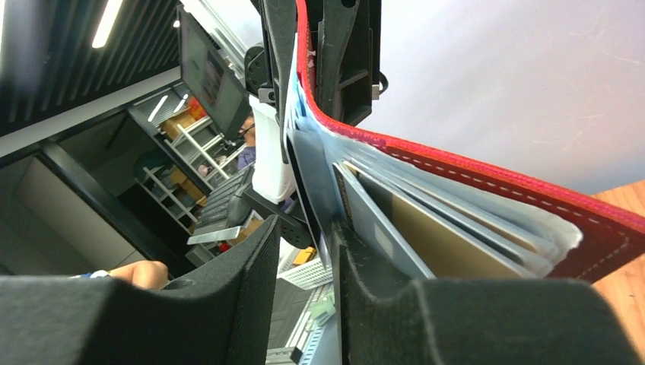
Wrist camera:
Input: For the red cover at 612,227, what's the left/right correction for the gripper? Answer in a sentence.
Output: The horizontal offset in the image from the tool tip to the red cover at 612,227 is 0.077 m to the right.
